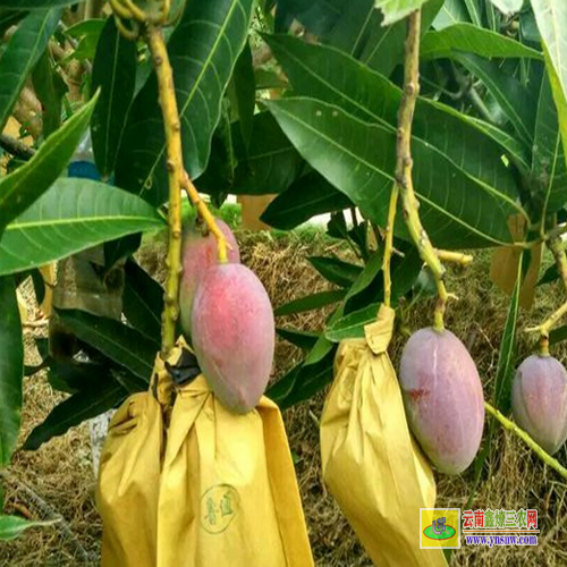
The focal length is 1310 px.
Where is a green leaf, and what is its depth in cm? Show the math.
Position in the image: (384, 109)
Endpoints: (267, 39), (514, 179)
Span in the image = sqrt((514 - 267)^2 + (179 - 39)^2) = 284 px
True span: about 25.0 cm
Depth = focal length * true span / span in the image = 1310 * 25.0 / 284 = 115.3 cm
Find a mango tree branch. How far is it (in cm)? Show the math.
Position in the image: (172, 183)
Endpoints: (159, 28), (168, 355)
Span in the image = sqrt((168 - 159)^2 + (355 - 28)^2) = 327 px
True span: about 23.7 cm
Depth = focal length * true span / span in the image = 1310 * 23.7 / 327 = 94.9 cm
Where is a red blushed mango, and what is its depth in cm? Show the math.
Position in the image: (234, 335)
Endpoints: (226, 264), (242, 413)
Span in the image = sqrt((242 - 226)^2 + (413 - 264)^2) = 150 px
True span: about 10.8 cm
Depth = focal length * true span / span in the image = 1310 * 10.8 / 150 = 94.3 cm
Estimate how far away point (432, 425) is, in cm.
102.7
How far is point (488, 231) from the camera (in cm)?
120.3
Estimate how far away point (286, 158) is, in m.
1.30
